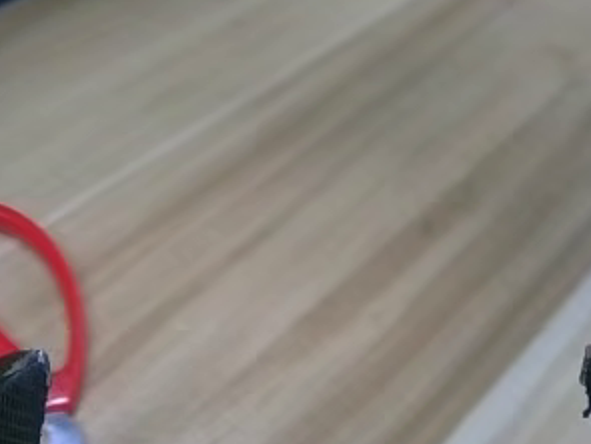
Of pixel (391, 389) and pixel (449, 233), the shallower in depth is pixel (391, 389).
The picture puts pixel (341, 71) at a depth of 32.5 centimeters.
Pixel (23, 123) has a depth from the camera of 27.9 centimeters.
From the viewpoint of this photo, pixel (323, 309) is 25.0 centimeters away.
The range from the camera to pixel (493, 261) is 27.5 centimeters.
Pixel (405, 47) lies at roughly 34.3 centimeters from the camera.
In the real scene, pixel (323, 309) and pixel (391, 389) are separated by 3.3 centimeters, point to point.
